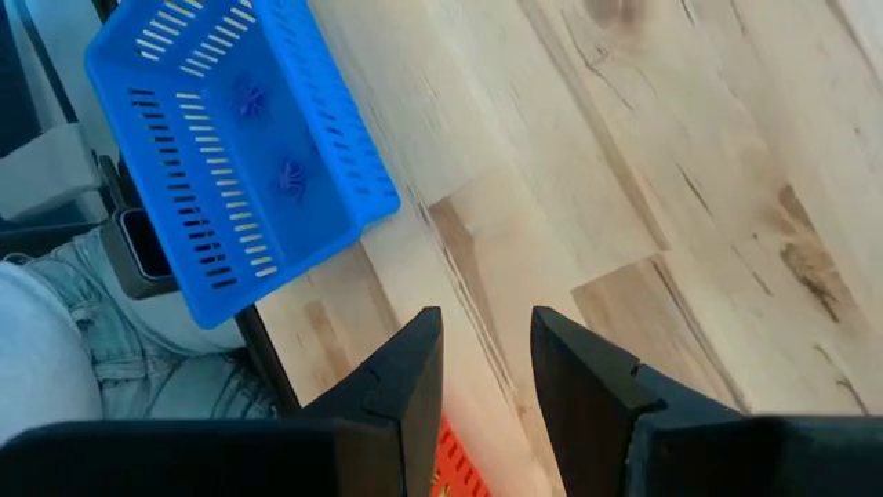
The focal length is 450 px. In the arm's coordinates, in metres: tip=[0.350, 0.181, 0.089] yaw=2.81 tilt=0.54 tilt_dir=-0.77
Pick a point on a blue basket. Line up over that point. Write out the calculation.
Blue basket: pixel (262, 178)
Going straight down, the gripper lands at: (579, 264)
Error right in the image ≈ -0.180 m
Error up in the image ≈ 0.037 m
Image right, in the arm's axes = (cos(yaw), sin(yaw)) = (cos(2.81), sin(2.81)) = (-0.946, 0.326)
Image up, in the arm's axes = (-sin(yaw), cos(yaw)) = (-0.326, -0.946)
Move = error right × image right + error up × image up = -0.180 × (-0.946, 0.326) + 0.037 × (-0.326, -0.946) = (0.158, -0.094) m
Goal = tip + move = (0.350, 0.181) + (0.158, -0.094) = (0.508, 0.087) m
Distance to move = √(0.158² + (-0.094)²) = 0.184 m
Lined up already (within 0.02 m)? 0.184 ≥ 0.02, so no
